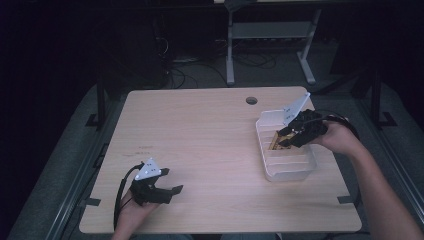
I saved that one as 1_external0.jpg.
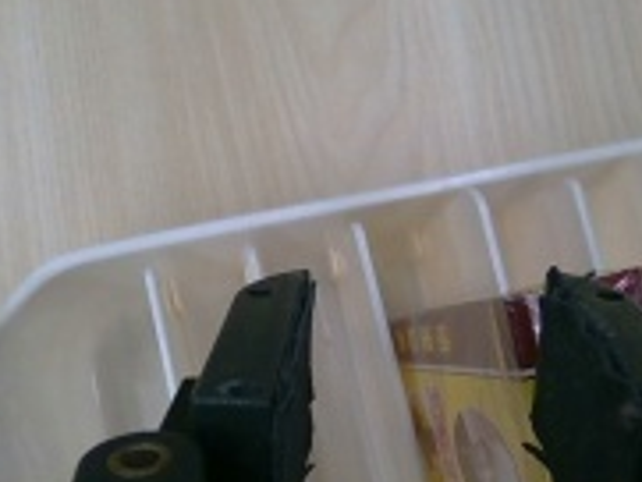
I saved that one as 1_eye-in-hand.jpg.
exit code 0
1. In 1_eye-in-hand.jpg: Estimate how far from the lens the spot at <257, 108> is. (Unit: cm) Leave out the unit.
24.8
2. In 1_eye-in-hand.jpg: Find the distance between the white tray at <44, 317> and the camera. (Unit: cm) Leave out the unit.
22.7
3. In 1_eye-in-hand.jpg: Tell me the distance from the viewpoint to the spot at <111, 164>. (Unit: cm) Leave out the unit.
24.0
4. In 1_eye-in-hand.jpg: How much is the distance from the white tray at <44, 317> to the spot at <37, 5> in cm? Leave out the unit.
9.9
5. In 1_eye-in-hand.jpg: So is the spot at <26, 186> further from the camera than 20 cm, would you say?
yes
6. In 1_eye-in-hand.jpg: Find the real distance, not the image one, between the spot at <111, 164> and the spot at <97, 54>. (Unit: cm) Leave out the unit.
3.6
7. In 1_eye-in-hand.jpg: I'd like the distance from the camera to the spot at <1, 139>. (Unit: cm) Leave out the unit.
23.8
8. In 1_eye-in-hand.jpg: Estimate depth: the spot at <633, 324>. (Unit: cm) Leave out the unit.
8.4
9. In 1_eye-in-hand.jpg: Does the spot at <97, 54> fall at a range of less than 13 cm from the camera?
no
